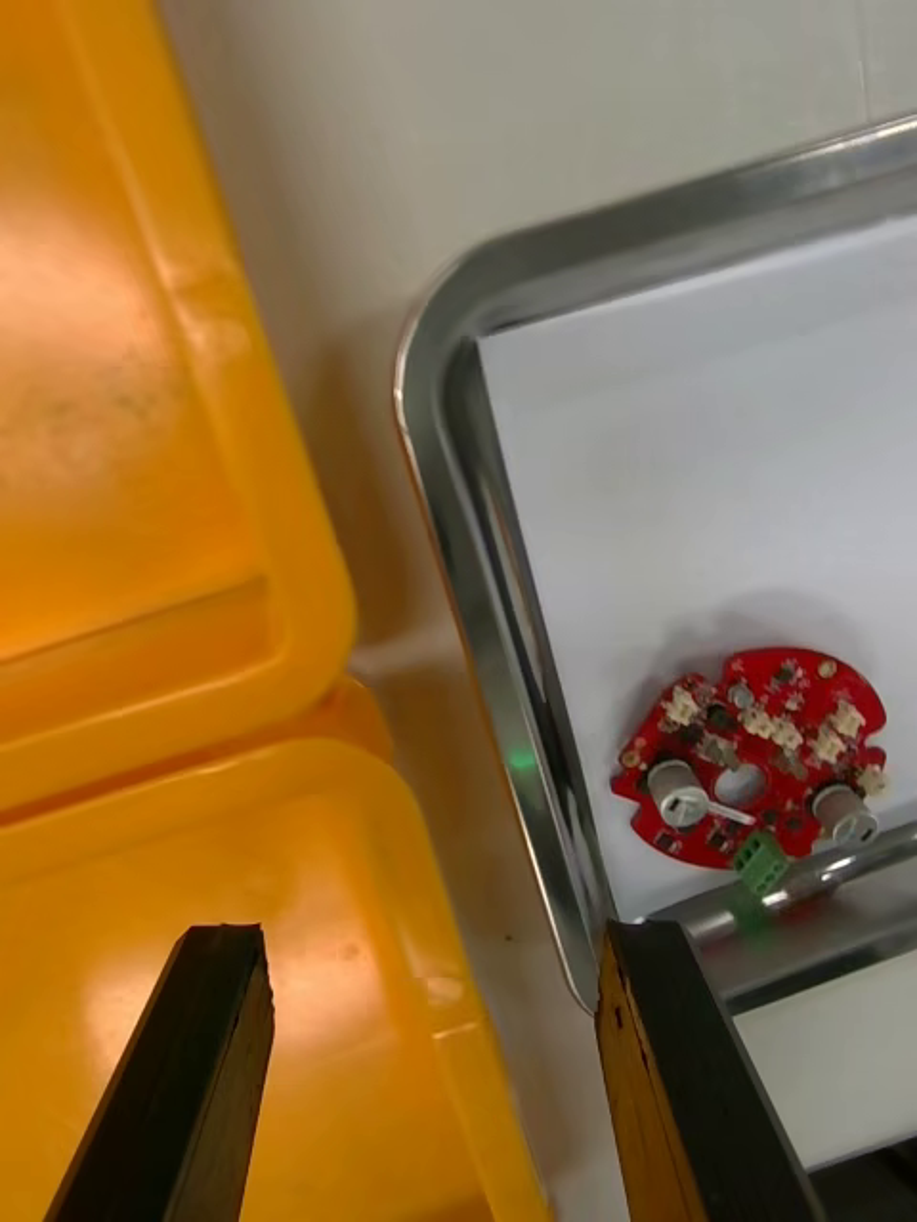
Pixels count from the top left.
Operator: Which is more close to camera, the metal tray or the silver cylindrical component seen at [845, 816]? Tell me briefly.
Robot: the metal tray
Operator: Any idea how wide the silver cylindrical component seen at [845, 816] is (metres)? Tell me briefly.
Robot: Around 0.016 m across.
